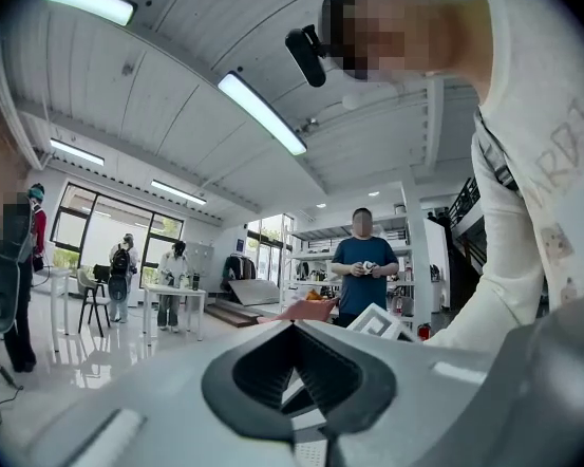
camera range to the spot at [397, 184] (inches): 94.5
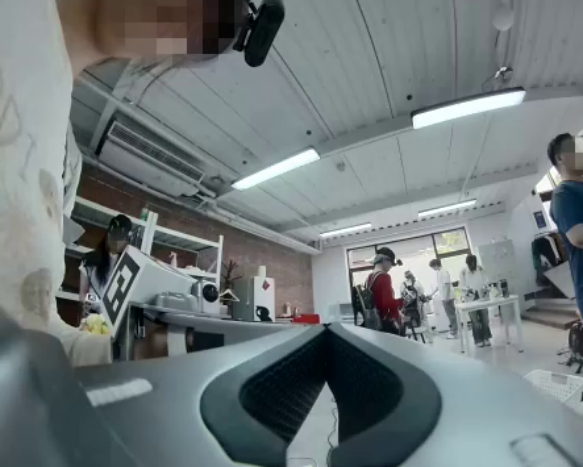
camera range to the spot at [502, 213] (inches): 131.3
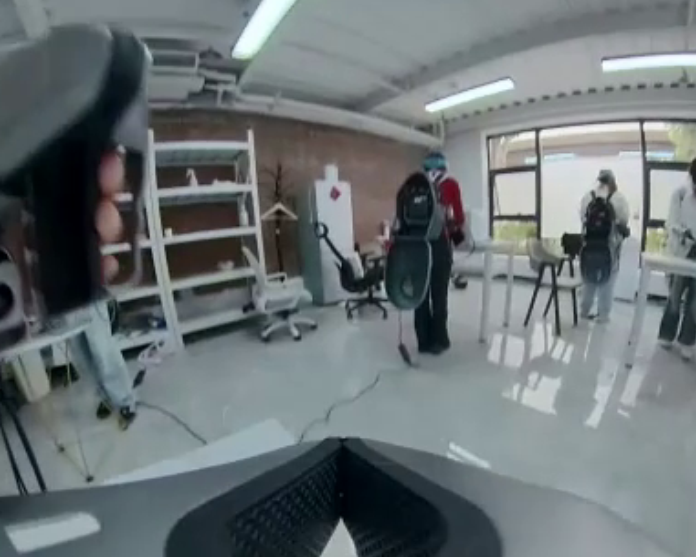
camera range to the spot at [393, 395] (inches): 60.1
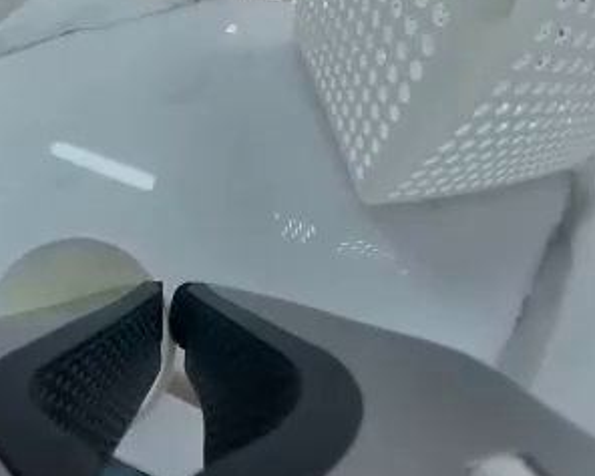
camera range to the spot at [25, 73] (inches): 7.9
